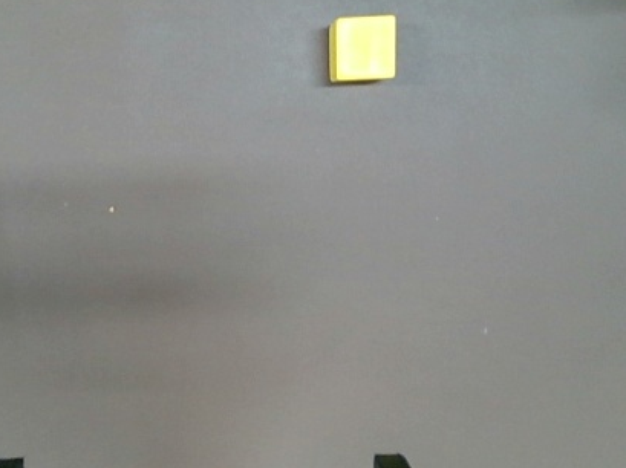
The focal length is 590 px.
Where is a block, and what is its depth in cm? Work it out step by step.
Location: (363, 48)
Endpoints: (328, 48), (395, 48)
Size in the image = 395 − 328 = 67 px
Real size ≈ 5.5 cm
Depth = focal length × real size / size in the image = 590 × 5.5 / 67 = 48.4 cm
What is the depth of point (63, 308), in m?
0.60
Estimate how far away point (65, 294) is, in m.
0.59
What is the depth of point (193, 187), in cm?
56.2
